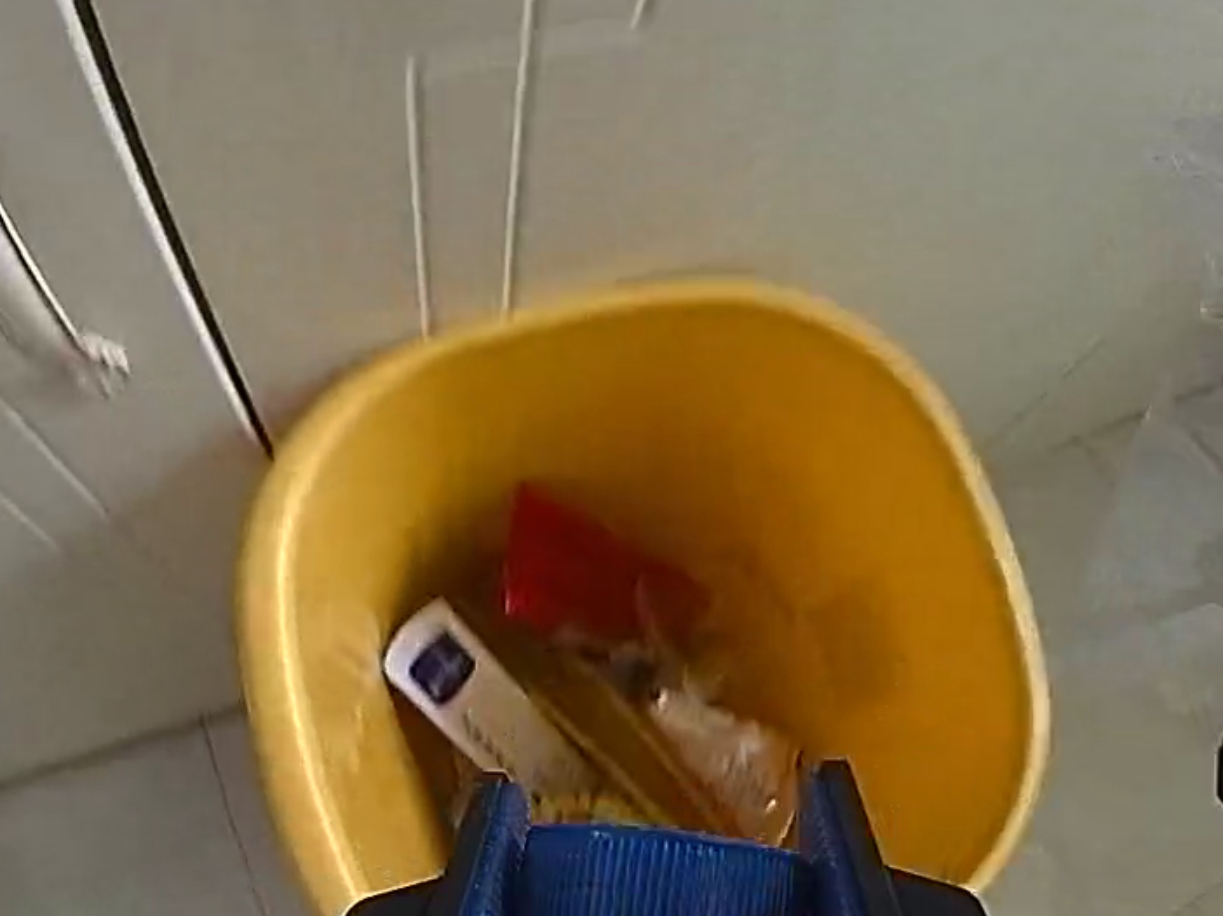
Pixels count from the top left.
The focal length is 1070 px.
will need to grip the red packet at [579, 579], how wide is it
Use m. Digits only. 0.047
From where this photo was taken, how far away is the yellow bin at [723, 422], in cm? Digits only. 39.6
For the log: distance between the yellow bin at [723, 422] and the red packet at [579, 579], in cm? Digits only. 9.4
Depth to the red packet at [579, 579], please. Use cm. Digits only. 44.1
